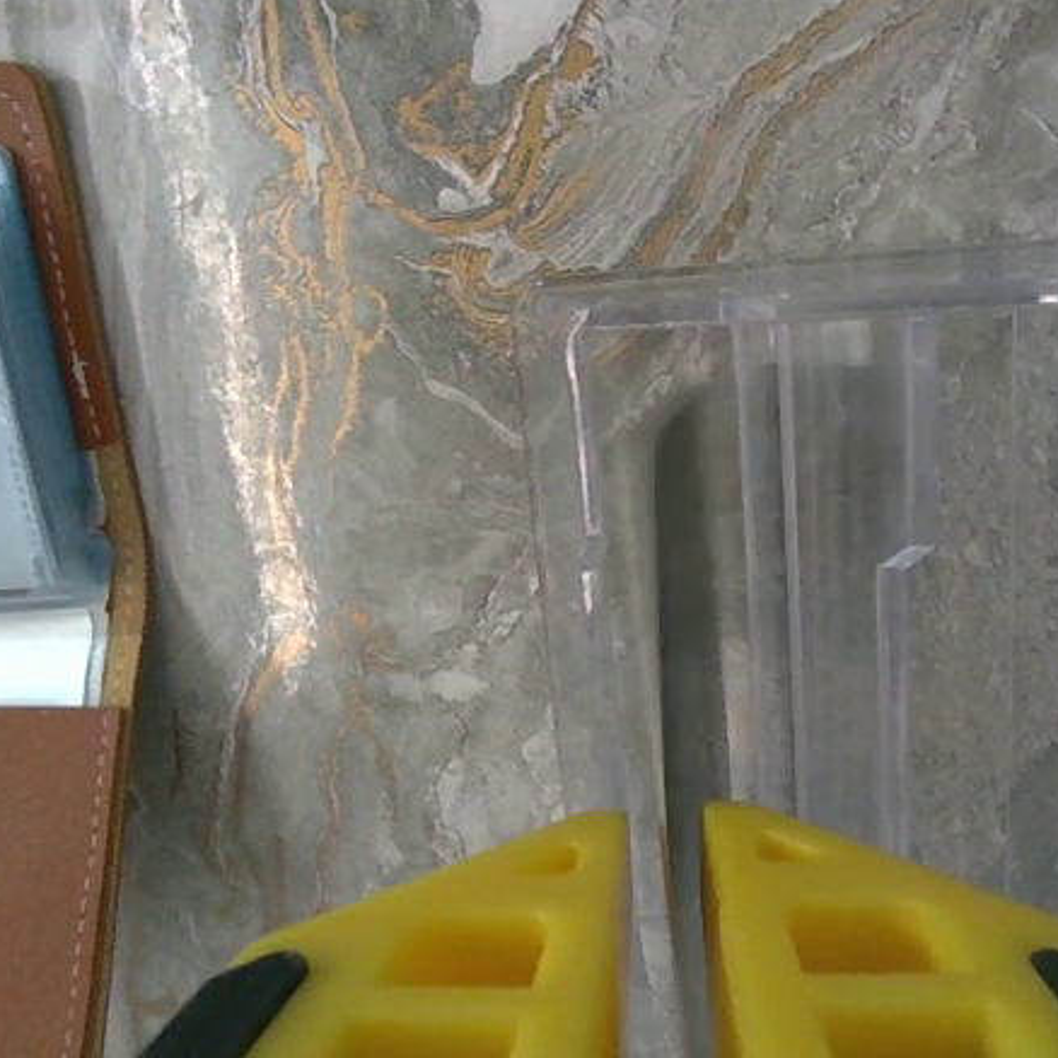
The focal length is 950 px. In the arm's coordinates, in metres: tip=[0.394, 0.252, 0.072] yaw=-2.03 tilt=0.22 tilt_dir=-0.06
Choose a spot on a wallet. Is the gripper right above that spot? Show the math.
Wallet: at (8, 532)
Spot straight below the gripper: (685, 622)
Offset right in the image ≈ -0.103 m
Offset up in the image ≈ 0.017 m
Image right, in the arm's axes = (cos(yaw), sin(yaw)) = (cos(-2.03), sin(-2.03)) = (-0.443, -0.896)
Image up, in the arm's axes = (-sin(yaw), cos(yaw)) = (0.896, -0.443)
Move = offset right · image right + offset up · image up = -0.103 · (-0.443, -0.896) + 0.017 · (0.896, -0.443) = (0.061, 0.085) m
Target = tip + move = (0.394, 0.252) + (0.061, 0.085) = (0.455, 0.337) m
Distance to move = √(0.061² + 0.085²) = 0.105 m
Lined up (within 0.02 m)? 0.105 ≥ 0.02, so no
